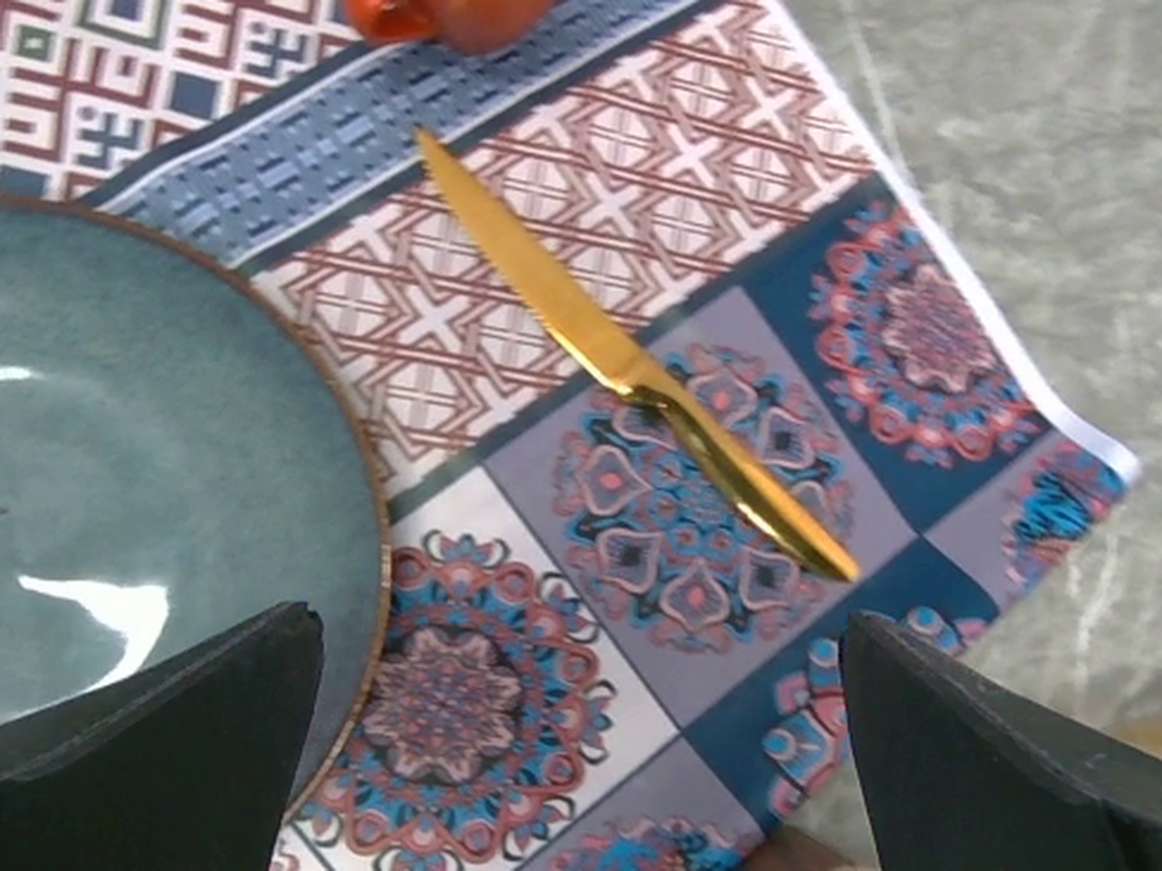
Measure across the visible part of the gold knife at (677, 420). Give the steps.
Real span ≈ 20.6 cm
Edges: (421, 161), (835, 579)
Apparent span = sqrt((835 - 421)^2 + (579 - 161)^2) = 588 px
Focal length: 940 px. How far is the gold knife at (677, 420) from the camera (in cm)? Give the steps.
Depth = focal length * real span / apparent span = 940 * 20.6 / 588 = 32.9 cm
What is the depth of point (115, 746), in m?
0.089
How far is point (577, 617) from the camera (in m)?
0.317
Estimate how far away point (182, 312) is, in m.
0.277
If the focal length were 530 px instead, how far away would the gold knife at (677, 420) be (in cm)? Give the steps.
Depth = focal length * real span / apparent span = 530 * 20.6 / 588 = 18.6 cm
